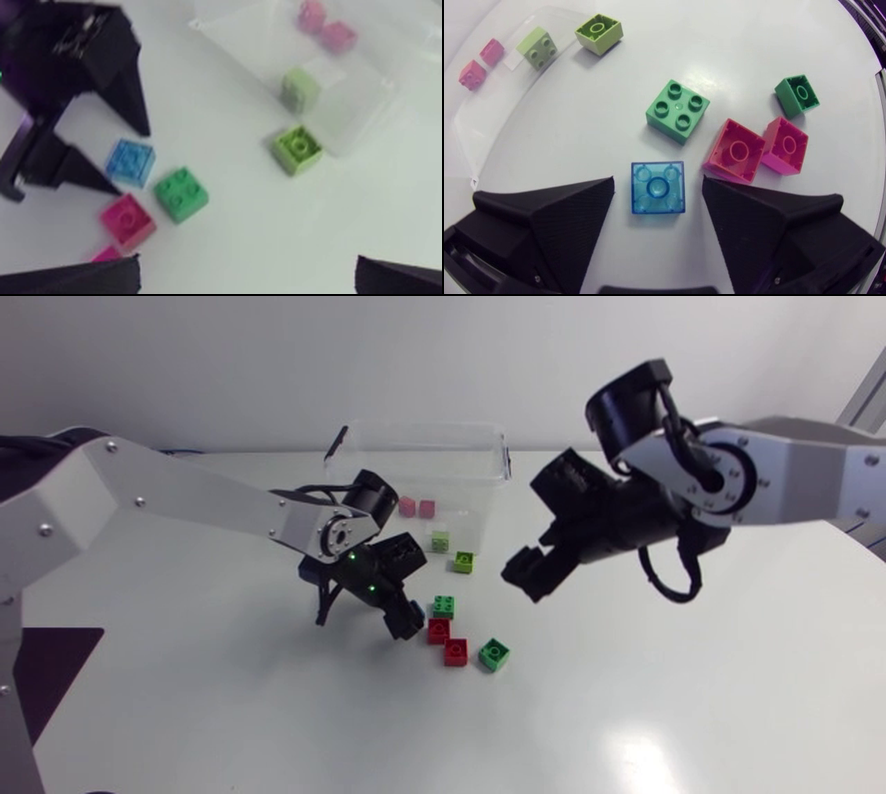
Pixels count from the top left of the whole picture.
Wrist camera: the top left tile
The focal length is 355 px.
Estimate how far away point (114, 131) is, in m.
0.312
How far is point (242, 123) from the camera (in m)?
0.329
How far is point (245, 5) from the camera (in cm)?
28.2
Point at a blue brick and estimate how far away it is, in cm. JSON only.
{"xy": [130, 160], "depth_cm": 28.1}
